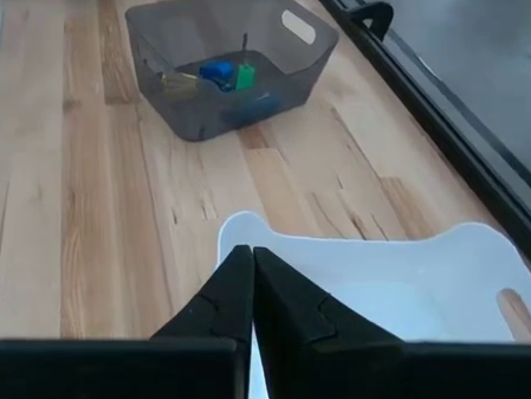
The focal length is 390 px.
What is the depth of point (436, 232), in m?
0.356
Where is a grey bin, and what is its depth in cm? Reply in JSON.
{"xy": [187, 32], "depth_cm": 44.5}
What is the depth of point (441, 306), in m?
0.288
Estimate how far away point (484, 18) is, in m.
2.817
